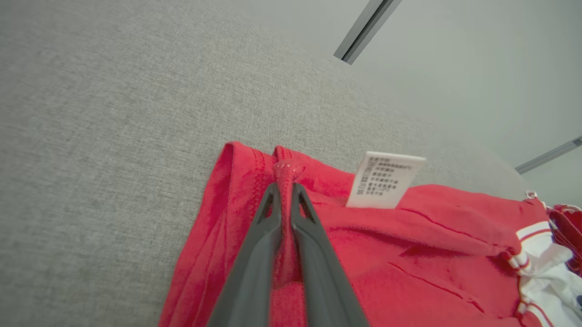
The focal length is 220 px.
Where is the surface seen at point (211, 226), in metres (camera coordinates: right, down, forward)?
(-0.040, 0.027, 0.111)

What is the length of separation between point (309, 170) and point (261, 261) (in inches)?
3.23

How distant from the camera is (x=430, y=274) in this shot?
0.522ft

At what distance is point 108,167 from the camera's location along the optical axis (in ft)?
0.34

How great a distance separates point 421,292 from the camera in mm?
145

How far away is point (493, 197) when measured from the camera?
23.8cm

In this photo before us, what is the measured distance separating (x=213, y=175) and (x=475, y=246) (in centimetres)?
19.2

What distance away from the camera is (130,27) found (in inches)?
6.26

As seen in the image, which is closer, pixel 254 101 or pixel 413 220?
pixel 413 220

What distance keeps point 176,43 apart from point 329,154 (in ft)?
0.50

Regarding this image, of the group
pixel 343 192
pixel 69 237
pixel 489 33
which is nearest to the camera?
pixel 69 237

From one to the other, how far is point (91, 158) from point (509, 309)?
1.091 feet

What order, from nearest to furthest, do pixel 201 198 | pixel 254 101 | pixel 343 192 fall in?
pixel 201 198 < pixel 343 192 < pixel 254 101

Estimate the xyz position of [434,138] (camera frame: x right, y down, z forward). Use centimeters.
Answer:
(20.7, -5.0, 31.8)

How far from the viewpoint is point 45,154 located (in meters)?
0.10

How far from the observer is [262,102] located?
0.18m

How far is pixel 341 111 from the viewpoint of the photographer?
0.23 m

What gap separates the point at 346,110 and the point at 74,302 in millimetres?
240

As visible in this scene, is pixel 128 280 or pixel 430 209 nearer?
pixel 128 280

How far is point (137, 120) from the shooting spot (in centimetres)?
12.4

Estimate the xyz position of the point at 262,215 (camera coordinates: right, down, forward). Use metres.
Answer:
(-0.011, 0.016, 0.085)

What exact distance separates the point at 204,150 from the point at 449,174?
0.933ft

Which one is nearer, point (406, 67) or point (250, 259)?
point (250, 259)
